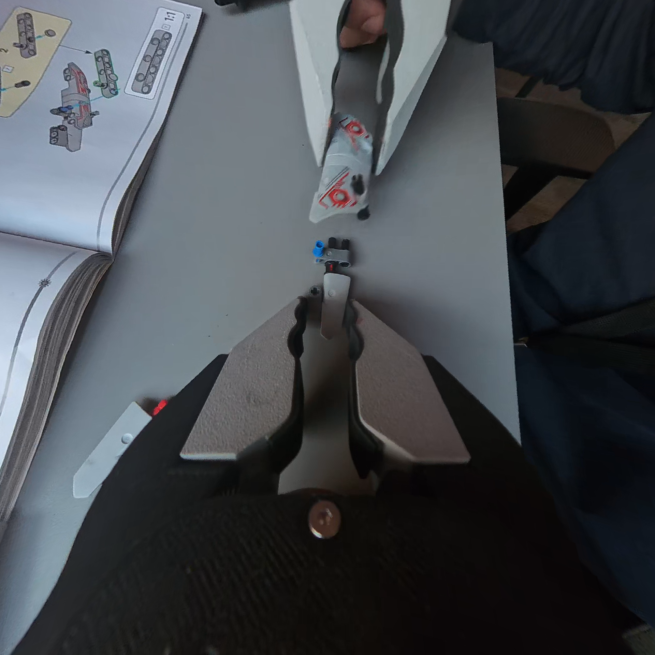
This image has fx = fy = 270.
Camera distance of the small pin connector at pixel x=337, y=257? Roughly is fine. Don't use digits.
sixteen centimetres
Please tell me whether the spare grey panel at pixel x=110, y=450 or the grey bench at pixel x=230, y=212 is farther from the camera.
the grey bench
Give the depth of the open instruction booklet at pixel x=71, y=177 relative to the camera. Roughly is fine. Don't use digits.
fourteen centimetres
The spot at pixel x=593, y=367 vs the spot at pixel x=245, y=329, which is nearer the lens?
the spot at pixel x=245, y=329
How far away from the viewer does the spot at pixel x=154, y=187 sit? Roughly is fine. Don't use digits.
sixteen centimetres
